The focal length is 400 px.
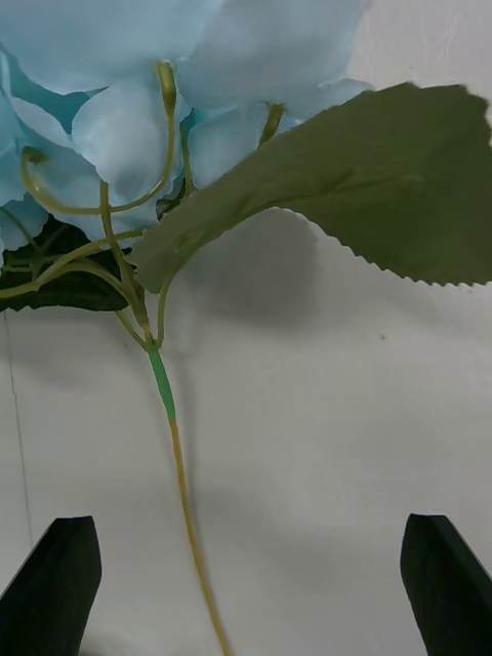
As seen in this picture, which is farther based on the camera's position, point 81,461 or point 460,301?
point 81,461

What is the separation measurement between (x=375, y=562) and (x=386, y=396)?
2.93 inches

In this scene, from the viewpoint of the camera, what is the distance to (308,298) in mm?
146

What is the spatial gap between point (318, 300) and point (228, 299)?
0.033 meters

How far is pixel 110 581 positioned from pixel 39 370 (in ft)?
0.343

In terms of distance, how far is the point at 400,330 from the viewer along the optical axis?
0.476ft

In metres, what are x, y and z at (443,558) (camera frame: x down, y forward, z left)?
(0.048, 0.084, -0.043)

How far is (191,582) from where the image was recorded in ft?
0.591

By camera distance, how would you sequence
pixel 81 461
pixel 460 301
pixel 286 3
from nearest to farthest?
pixel 286 3
pixel 460 301
pixel 81 461

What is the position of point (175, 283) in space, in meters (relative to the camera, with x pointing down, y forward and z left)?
(-0.017, 0.150, 0.024)

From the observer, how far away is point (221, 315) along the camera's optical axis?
151 mm

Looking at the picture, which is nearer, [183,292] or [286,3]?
[286,3]

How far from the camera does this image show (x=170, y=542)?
0.579 ft

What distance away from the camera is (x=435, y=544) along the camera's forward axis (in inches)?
3.44

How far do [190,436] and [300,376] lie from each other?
5.1 cm

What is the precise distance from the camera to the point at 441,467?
155 millimetres

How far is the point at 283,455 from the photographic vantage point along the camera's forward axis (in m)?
0.161

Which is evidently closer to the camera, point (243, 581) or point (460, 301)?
point (460, 301)

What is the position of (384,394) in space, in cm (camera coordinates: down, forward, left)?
(2.4, 15.1, -5.4)

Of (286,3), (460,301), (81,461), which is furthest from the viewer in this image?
(81,461)

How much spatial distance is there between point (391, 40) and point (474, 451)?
14.6 centimetres

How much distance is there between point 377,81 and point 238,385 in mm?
115

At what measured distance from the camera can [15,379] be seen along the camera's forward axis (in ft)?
0.548
